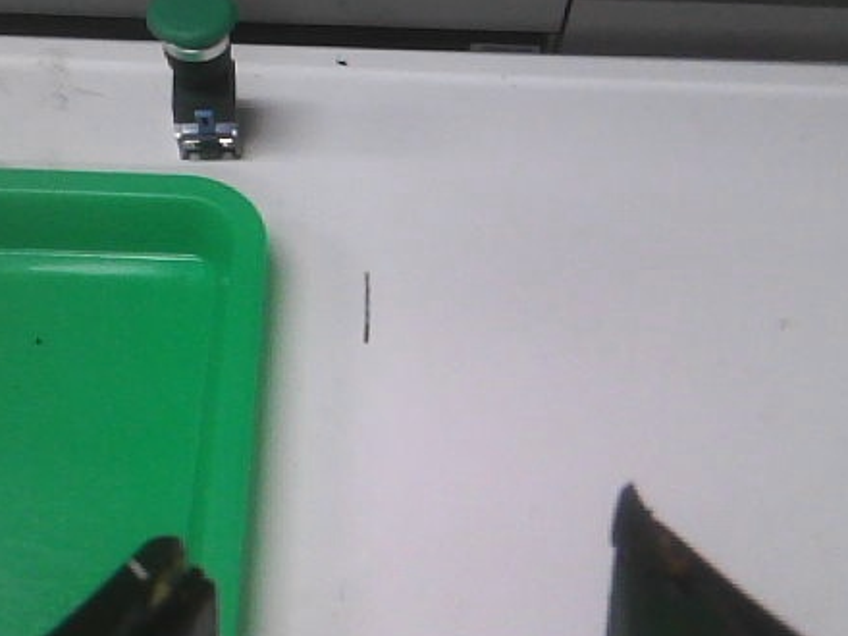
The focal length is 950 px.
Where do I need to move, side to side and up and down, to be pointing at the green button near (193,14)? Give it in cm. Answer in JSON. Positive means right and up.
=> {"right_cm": -8.8, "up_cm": 5.8}
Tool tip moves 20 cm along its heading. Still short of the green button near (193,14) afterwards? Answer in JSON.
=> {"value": true}
